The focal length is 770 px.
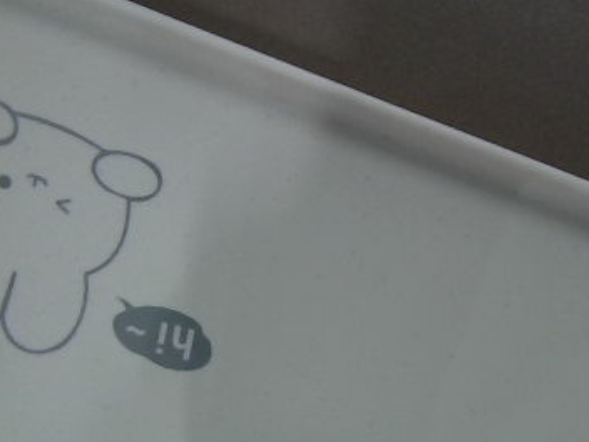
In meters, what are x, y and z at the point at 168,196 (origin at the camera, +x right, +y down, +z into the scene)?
(-0.034, -0.006, 0.209)

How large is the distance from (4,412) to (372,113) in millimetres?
133

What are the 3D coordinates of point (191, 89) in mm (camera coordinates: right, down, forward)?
(-27, -34, 205)

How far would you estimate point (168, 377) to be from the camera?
8.38 inches

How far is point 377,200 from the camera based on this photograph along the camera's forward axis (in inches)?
7.93

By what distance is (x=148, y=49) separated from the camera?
205 millimetres

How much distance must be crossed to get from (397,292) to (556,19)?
3.15 inches

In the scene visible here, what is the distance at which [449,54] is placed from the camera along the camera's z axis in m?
0.200

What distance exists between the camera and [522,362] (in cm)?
20.0

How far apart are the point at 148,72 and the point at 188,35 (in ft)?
0.049

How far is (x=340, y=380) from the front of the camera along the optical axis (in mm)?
207

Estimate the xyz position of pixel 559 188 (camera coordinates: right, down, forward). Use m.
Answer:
(0.067, -0.008, 0.192)

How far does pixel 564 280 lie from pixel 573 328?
0.52 inches

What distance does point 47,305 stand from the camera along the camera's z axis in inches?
8.49

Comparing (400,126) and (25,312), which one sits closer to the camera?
(400,126)

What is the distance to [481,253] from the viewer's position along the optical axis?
199mm

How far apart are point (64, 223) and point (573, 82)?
0.456ft

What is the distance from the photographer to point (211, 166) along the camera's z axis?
8.13 inches
